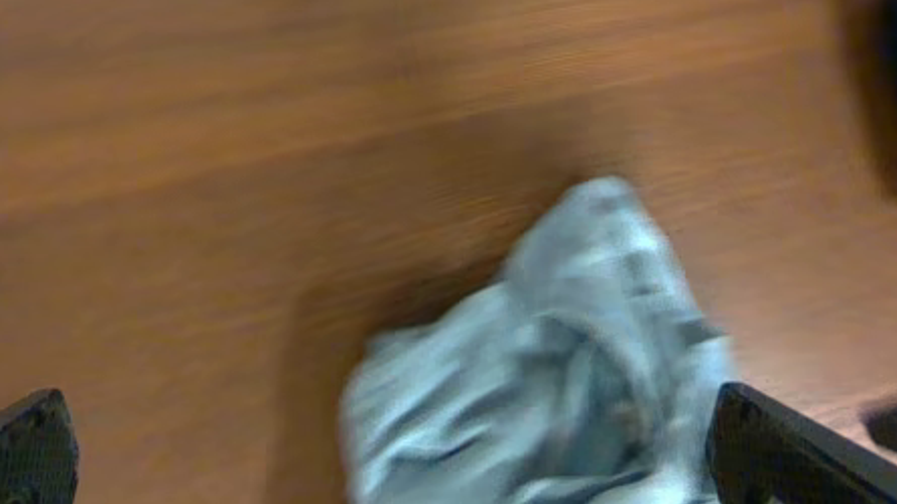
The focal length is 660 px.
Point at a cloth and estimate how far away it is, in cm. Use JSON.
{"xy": [527, 408], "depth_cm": 32.9}
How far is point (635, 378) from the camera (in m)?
0.330
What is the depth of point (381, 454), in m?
0.310
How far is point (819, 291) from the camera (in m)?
0.448
